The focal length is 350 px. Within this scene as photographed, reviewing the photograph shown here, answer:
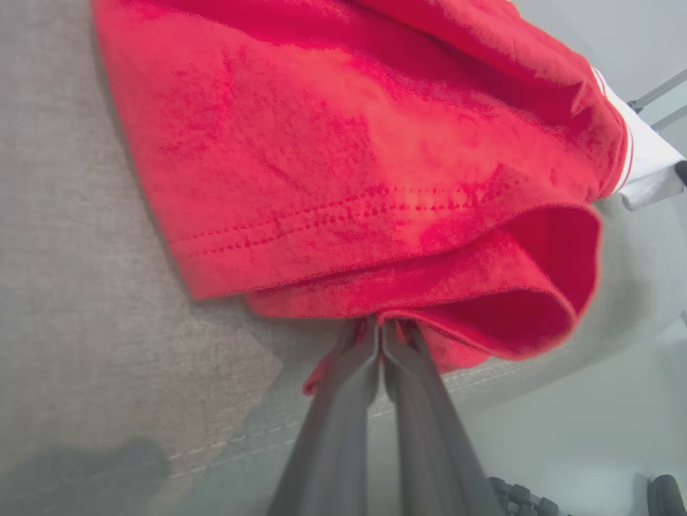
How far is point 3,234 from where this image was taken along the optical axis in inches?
3.99

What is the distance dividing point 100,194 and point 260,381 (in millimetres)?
77

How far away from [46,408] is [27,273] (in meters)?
0.04

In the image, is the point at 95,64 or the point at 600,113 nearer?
the point at 95,64

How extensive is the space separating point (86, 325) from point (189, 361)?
0.096 ft

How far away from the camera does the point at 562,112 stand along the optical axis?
0.20m

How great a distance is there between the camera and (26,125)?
0.11 metres

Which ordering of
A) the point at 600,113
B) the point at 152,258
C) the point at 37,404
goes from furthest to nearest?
the point at 600,113, the point at 152,258, the point at 37,404

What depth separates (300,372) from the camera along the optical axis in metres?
0.13

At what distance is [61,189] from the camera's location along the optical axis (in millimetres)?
110

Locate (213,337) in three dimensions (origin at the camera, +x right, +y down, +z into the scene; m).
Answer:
(-0.042, 0.027, 0.121)

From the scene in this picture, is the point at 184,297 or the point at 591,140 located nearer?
the point at 184,297

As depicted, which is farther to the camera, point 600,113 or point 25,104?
point 600,113

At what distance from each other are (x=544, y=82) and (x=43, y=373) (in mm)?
247

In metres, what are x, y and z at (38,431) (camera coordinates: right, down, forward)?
(-0.080, 0.046, 0.096)

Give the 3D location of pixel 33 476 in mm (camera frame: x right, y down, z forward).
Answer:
(-81, 57, 94)

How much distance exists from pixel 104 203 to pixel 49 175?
15 millimetres

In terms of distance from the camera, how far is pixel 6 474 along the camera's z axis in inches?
3.60

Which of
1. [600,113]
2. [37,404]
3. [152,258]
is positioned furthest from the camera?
[600,113]

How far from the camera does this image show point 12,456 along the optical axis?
93mm

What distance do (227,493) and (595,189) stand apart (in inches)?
10.08

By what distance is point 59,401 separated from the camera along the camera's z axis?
10.0 centimetres

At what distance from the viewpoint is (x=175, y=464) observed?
0.361 feet
